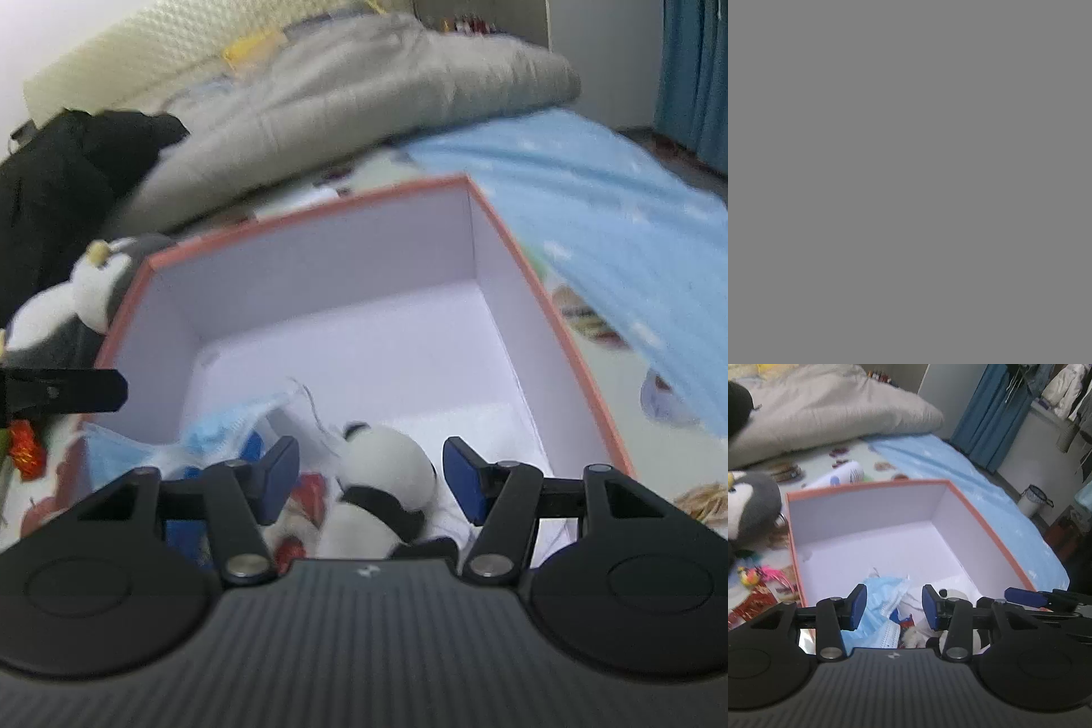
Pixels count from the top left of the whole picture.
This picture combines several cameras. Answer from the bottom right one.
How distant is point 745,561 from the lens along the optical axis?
28.4 cm

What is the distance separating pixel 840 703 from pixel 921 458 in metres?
0.689

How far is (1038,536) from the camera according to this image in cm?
63.5

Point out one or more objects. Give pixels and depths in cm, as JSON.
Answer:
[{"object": "blue face mask", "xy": [886, 597], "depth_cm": 26.4}, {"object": "grey duvet", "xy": [838, 417], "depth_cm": 47.4}, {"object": "blue sheet", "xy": [952, 466], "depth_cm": 70.7}, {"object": "pink-rimmed box", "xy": [867, 489], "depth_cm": 32.5}]

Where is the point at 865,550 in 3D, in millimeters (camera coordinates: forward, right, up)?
(383, -80, -8)

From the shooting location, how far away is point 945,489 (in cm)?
41.5

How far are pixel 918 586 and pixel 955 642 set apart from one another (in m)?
0.305

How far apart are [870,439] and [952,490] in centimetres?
39.9

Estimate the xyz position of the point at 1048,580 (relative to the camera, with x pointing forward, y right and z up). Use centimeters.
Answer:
(51.4, 39.8, -10.2)

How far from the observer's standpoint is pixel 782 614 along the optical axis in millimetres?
80

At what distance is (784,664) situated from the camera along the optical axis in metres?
0.048

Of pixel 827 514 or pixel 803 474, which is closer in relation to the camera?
pixel 827 514

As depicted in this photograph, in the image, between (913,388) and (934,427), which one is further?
(913,388)

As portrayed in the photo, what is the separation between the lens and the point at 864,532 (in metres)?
0.405

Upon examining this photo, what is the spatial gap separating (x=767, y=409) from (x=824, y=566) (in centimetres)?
47.1

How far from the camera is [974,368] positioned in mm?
1426

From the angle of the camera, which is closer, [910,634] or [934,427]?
[910,634]

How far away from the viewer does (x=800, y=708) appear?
0.035 m
